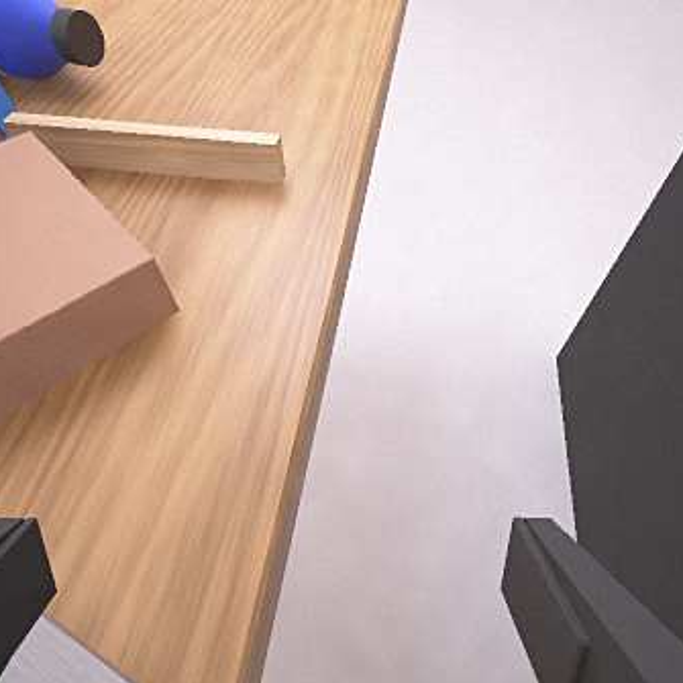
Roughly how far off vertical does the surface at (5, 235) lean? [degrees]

90°

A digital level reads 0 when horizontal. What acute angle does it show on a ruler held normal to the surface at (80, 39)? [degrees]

1°

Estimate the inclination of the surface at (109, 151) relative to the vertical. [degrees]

0°

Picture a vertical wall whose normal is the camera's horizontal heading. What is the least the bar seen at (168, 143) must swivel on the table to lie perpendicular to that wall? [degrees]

76°

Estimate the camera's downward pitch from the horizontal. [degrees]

53°

